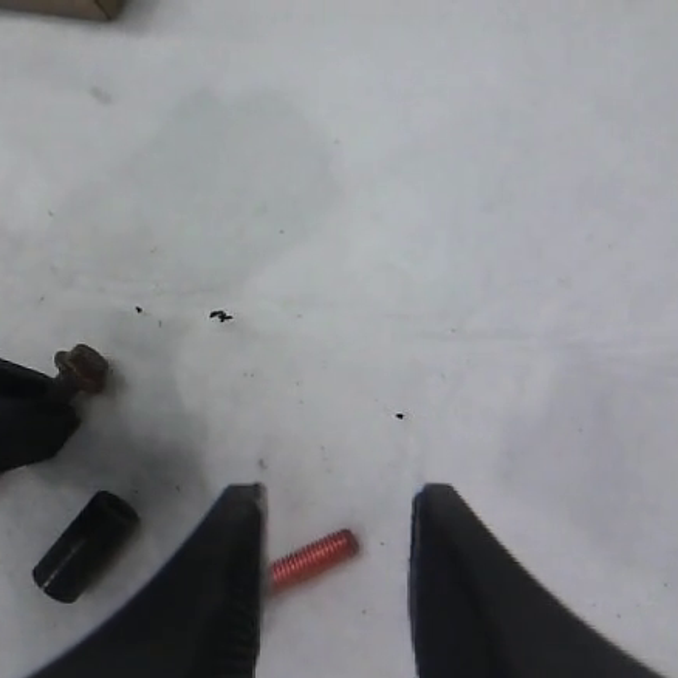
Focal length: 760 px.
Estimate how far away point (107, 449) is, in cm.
27.6
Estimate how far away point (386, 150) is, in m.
0.28
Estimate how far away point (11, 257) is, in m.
0.31
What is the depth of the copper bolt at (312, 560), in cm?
23.8
